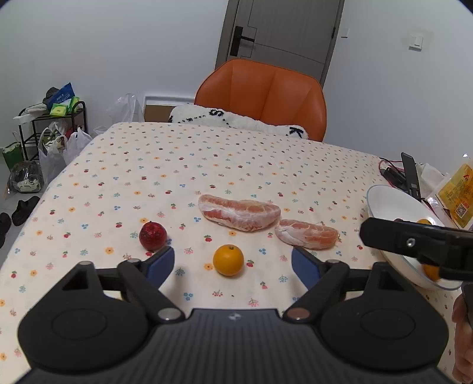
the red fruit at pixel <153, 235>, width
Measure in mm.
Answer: The physical width of the red fruit at pixel <153, 235> comes out to 23 millimetres.
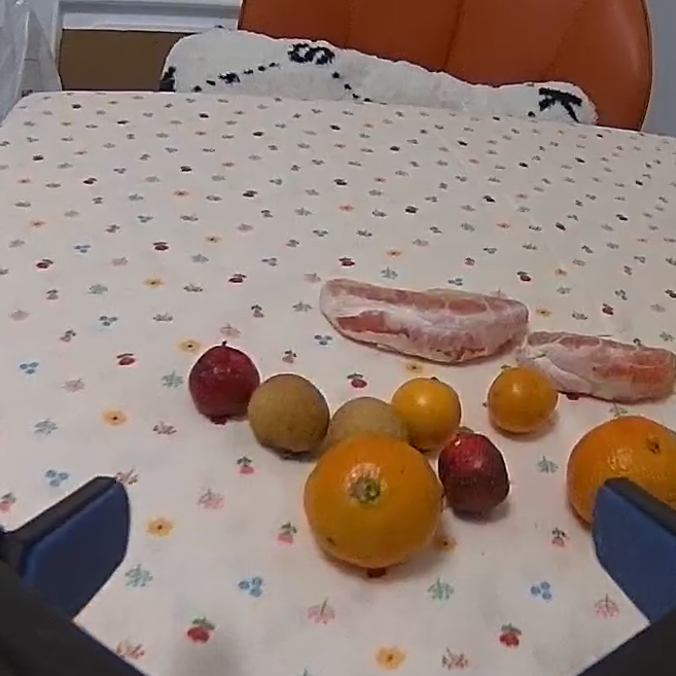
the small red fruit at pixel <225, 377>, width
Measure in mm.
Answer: The physical width of the small red fruit at pixel <225, 377> comes out to 23 millimetres.
